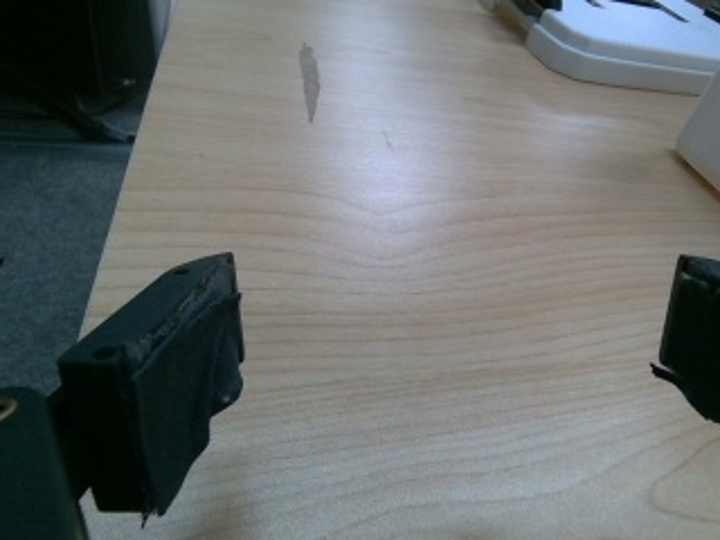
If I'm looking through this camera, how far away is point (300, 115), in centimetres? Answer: 26.8cm.
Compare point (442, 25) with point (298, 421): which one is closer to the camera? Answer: Point (298, 421).
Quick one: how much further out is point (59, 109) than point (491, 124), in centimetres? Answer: 104.1cm.
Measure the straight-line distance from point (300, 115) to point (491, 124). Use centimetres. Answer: 11.9cm.
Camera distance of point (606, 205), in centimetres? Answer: 25.3cm.
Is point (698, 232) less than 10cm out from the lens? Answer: No.
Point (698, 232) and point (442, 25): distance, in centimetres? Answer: 28.6cm.
